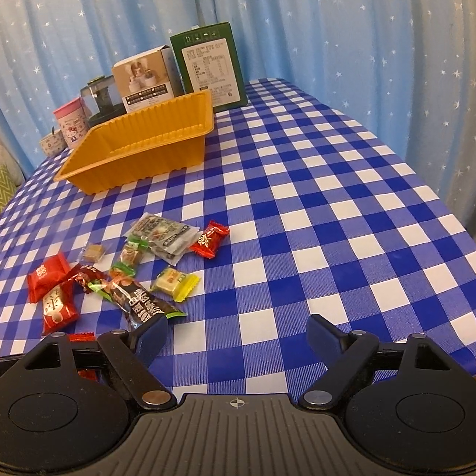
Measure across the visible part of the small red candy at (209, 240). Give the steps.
Physical size ≈ 3.6 cm
Opposite edges: (199, 254), (222, 225)
Size in the image = √((222 - 199)² + (254 - 225)²) = 37 px
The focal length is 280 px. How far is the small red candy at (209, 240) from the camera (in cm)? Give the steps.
Depth = focal length × physical size / size in the image = 280 × 3.6 / 37 = 27.2 cm
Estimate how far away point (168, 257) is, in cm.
27.5
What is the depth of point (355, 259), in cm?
23.1
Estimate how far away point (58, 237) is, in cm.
36.1
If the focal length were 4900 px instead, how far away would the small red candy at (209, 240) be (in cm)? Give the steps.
Depth = focal length × physical size / size in the image = 4900 × 3.6 / 37 = 476.8 cm
